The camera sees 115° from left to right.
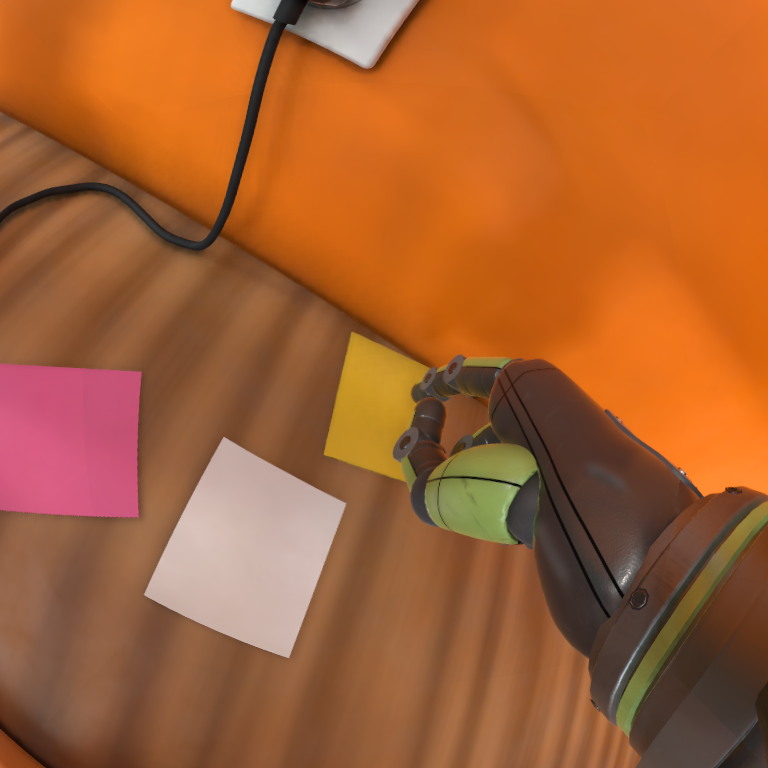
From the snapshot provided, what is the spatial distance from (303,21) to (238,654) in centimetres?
29.4

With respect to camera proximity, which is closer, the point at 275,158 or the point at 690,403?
the point at 275,158

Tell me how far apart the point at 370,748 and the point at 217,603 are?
0.388ft

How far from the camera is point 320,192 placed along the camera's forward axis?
20.0 centimetres

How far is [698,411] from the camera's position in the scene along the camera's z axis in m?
0.230

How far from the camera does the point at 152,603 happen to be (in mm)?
132

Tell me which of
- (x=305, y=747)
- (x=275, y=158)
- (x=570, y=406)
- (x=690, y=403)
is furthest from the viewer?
(x=690, y=403)

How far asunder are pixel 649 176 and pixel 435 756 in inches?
13.30

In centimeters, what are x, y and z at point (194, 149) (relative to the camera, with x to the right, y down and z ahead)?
(-12.0, -14.8, 19.1)

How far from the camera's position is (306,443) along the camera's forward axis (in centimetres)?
20.8

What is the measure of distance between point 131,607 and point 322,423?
5.68 inches

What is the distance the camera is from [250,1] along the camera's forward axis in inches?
4.27

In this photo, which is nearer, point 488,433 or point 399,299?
point 488,433

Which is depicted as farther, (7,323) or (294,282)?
(294,282)

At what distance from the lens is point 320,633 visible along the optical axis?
16.4 centimetres

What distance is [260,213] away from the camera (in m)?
0.221

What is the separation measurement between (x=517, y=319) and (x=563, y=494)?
0.172m

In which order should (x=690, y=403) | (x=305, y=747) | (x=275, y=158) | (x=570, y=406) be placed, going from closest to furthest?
(x=570, y=406), (x=305, y=747), (x=275, y=158), (x=690, y=403)

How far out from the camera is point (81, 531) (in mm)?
128

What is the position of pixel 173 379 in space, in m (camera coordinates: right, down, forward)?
(-0.112, -0.002, 0.183)

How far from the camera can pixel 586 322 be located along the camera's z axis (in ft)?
0.699

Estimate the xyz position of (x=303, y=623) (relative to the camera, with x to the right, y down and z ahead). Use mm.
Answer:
(-40, 119, 163)

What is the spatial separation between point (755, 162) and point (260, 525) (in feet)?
1.013
